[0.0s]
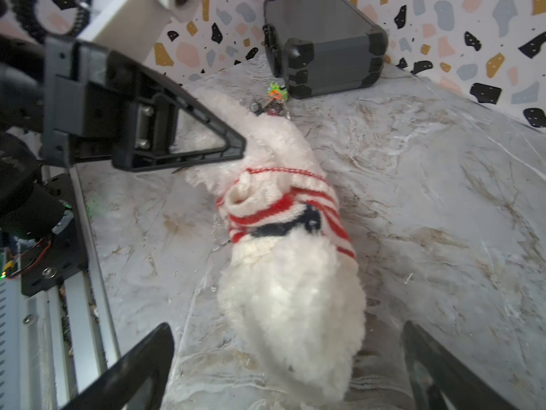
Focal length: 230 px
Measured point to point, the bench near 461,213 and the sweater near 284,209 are 316 mm apart.
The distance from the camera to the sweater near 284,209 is 135 mm.
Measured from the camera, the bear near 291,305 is 105 mm away.
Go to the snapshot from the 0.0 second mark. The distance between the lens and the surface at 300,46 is 433 mm.
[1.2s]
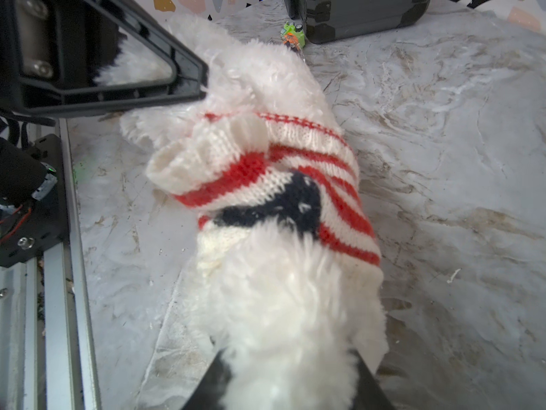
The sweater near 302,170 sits 99 mm from the camera.
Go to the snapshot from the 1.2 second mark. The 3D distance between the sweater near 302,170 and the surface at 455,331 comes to 193 mm.
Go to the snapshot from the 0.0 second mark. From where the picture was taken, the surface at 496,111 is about 457 mm away.
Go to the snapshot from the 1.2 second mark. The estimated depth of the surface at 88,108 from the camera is 111 mm.
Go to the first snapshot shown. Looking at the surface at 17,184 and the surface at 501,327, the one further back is the surface at 17,184.
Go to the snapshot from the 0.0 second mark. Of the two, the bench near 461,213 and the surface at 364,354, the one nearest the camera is the surface at 364,354.
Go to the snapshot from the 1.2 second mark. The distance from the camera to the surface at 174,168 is 80 mm.
